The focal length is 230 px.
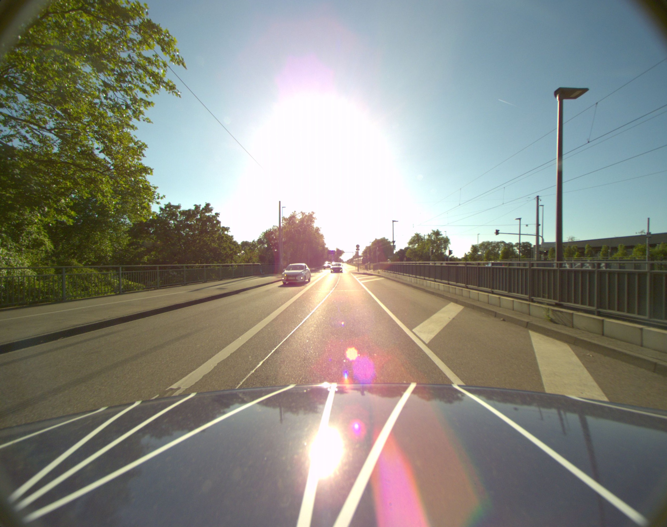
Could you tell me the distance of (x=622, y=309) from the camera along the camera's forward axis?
3.69m

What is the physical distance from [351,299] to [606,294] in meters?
7.32

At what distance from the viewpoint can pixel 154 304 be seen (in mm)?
9069

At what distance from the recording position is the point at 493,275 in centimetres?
684

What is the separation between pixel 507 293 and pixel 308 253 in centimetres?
6787

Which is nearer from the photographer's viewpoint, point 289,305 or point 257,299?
point 289,305

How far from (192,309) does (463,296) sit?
1021cm

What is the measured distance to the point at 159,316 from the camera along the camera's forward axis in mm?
7788

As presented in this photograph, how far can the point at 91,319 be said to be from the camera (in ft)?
22.3

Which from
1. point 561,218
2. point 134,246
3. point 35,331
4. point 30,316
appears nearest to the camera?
point 561,218

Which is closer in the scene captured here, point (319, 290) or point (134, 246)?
point (319, 290)

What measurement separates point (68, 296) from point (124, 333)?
600cm

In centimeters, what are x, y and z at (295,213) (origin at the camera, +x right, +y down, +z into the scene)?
(-891, -1199, 5338)

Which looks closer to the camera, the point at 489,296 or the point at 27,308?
the point at 489,296

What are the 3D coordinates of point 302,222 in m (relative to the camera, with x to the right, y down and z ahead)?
(-7.06, -9.50, 50.71)

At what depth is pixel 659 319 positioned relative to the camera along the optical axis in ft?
10.7

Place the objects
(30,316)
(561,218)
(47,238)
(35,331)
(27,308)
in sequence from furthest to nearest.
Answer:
(47,238)
(27,308)
(30,316)
(35,331)
(561,218)

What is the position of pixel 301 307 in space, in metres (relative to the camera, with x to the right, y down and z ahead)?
(-1.23, 1.53, 8.57)

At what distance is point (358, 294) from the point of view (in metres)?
11.5

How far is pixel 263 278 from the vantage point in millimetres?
22730

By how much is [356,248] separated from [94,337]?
30.9 m

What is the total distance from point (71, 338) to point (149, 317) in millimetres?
1998

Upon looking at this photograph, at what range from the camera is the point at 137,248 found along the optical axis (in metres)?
25.7
